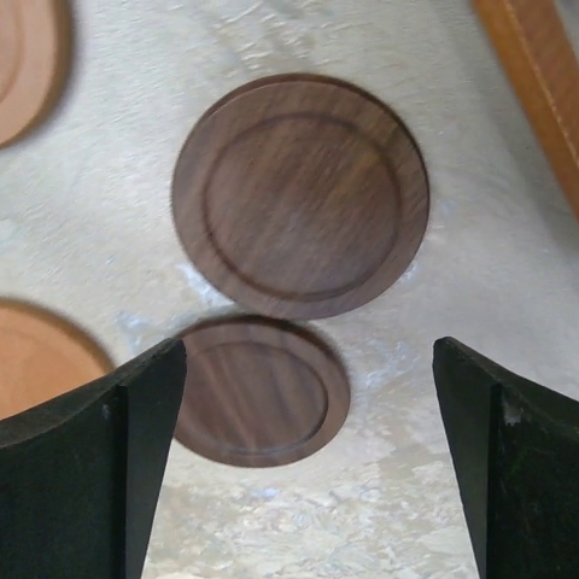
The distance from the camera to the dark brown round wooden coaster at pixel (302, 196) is 16.2cm.
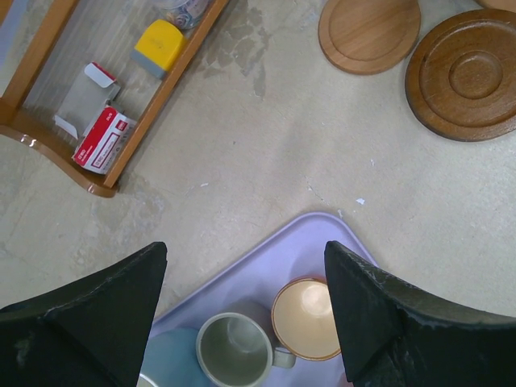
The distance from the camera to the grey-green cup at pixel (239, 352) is 30.1cm.
